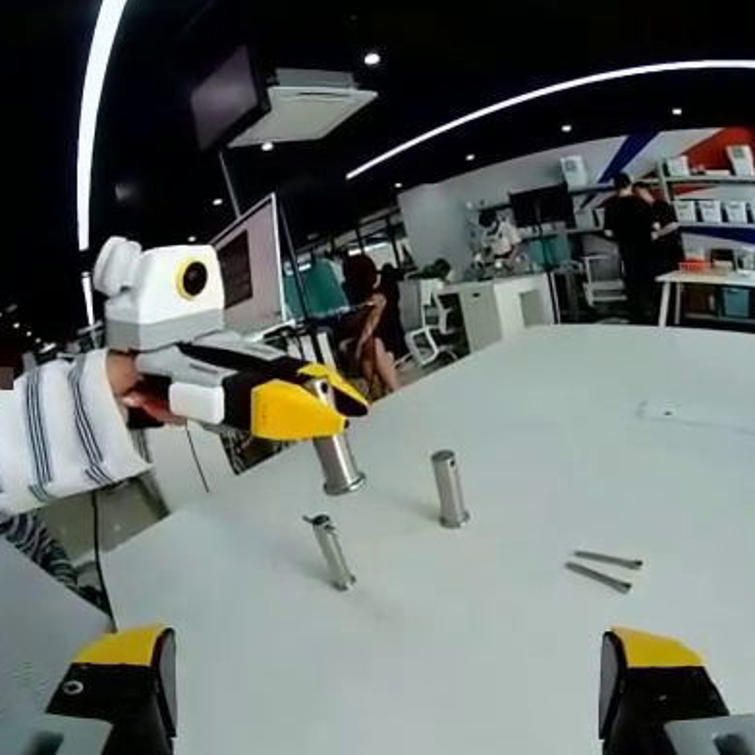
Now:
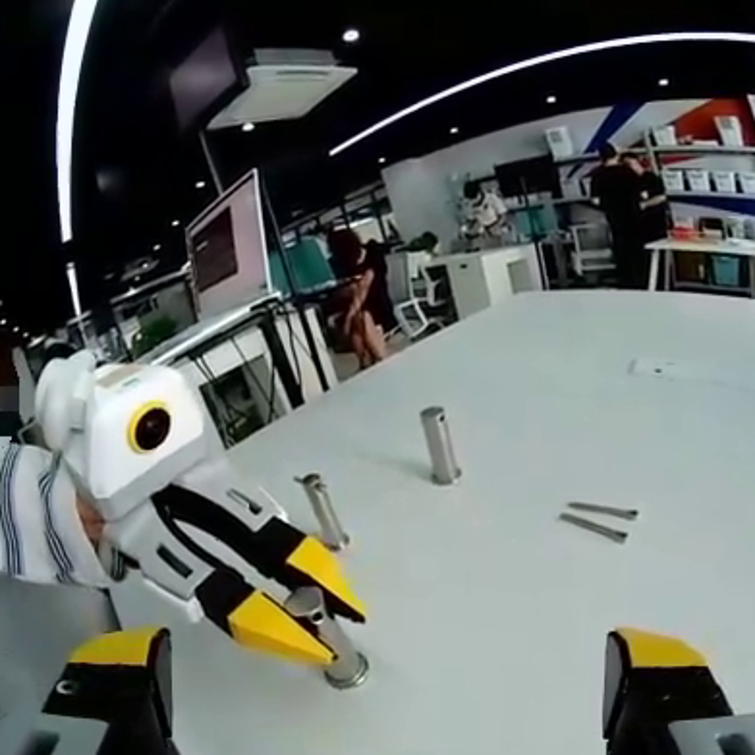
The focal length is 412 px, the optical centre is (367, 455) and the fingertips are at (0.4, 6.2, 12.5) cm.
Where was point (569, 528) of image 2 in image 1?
[574, 577]
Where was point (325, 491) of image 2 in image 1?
[334, 532]
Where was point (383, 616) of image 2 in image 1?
[388, 656]
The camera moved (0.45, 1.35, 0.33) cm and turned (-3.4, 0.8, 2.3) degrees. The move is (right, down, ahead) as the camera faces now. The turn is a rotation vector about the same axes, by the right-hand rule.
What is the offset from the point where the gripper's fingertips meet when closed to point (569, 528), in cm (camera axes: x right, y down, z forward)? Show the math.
In image 1: (574, 577)
Lens distortion: too large to triangulate
Depth ≈ 25.2 cm
Right of the camera ≈ 13.7 cm
Down from the camera ≈ 5.0 cm
Offset = (right, down, depth) - fingertips = (13.7, 5.0, 25.2) - (0.4, 6.2, 12.5) = (13.3, -1.2, 12.7) cm
If I closed now, would that point be between the fingertips? no
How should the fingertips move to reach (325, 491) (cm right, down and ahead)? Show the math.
In image 1: (334, 532)
Lens distortion: too large to triangulate
Depth ≈ 28.5 cm
Right of the camera = (x - centre x) · depth / focal length = (325 - 367) · 28.5 / 412 = -2.9 cm
Down from the camera = (y - centre y) · depth / focal length = (491 - 455) · 28.5 / 412 = 2.5 cm
Offset = (right, down, depth) - fingertips = (-2.9, 2.5, 28.5) - (0.4, 6.2, 12.5) = (-3.3, -3.7, 16.0) cm
If I closed now, would that point be between the fingertips? no
